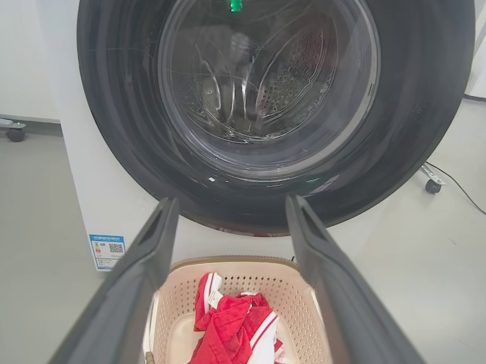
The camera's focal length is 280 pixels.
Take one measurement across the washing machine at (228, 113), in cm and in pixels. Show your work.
Real size ≈ 51.0 cm
Endpoints: (60, 113), (454, 113)
Apparent size = 454 - 60 = 394 px
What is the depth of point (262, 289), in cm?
53.1
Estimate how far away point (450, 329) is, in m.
0.58
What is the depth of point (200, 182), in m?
0.43
